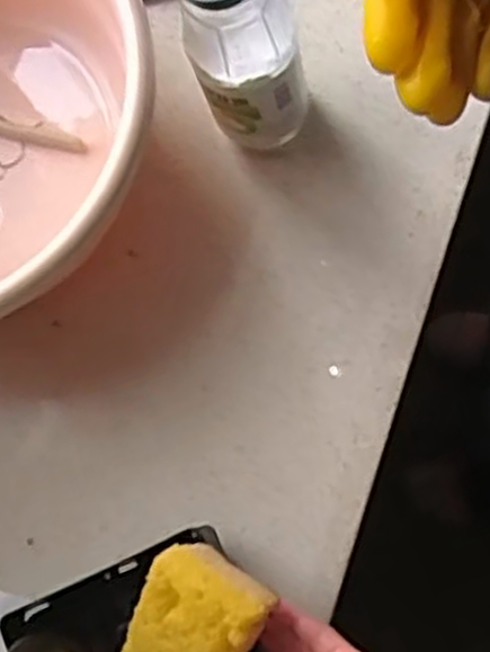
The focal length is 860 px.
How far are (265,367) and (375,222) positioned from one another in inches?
4.78

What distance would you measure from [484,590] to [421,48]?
0.959 m

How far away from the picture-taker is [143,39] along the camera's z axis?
50.3cm

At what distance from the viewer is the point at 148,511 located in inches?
21.86

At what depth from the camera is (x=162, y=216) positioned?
59.6cm

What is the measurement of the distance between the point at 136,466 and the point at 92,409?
48 millimetres

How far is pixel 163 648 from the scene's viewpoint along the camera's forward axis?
0.464 metres

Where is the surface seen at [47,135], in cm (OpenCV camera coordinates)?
(-12.9, -12.7, 61.2)

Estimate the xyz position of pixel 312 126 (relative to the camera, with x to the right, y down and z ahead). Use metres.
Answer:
(0.048, -0.134, 0.589)

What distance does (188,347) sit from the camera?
1.891 feet

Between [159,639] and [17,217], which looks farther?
[17,217]

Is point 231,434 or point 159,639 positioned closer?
point 159,639

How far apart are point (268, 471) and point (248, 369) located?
0.067 metres

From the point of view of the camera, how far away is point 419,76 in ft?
0.979

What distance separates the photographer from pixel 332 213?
1.894 ft

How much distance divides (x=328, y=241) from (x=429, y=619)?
0.711 m

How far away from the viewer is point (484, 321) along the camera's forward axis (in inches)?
49.68

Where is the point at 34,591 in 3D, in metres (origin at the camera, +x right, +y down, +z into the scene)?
(-0.127, 0.165, 0.549)

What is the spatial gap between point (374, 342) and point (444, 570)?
698 mm

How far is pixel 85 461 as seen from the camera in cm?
57.0
